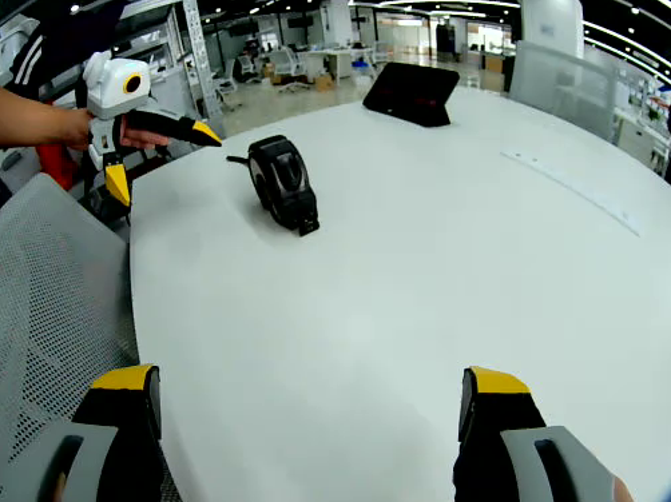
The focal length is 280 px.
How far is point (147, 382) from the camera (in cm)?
8.6
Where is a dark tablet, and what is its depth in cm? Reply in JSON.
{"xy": [413, 94], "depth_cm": 54.7}
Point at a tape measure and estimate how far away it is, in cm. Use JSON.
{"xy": [284, 183], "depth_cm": 27.2}
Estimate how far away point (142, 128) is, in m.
0.30
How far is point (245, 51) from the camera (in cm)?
477.9
